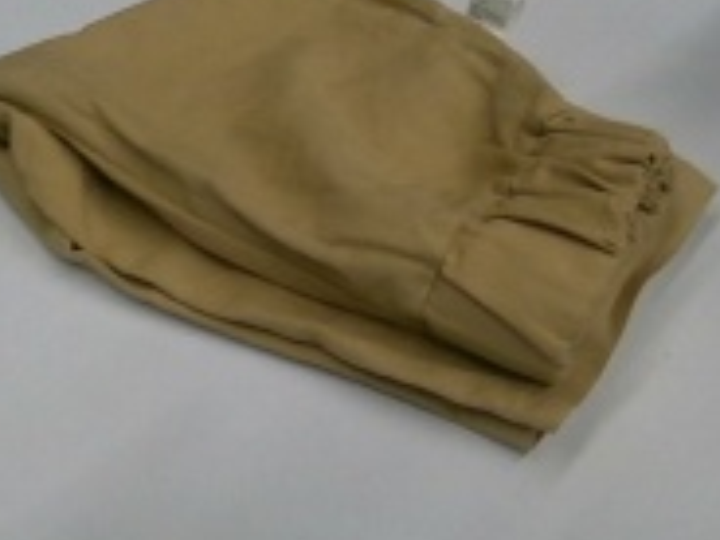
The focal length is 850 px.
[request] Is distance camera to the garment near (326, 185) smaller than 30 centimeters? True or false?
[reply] True.
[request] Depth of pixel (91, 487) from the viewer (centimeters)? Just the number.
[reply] 20.0
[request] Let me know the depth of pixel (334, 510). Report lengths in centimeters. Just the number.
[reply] 20.0
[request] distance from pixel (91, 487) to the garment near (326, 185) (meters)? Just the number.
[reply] 0.102
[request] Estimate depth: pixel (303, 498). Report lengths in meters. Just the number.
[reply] 0.202
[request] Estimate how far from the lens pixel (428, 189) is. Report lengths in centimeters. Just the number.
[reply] 25.7
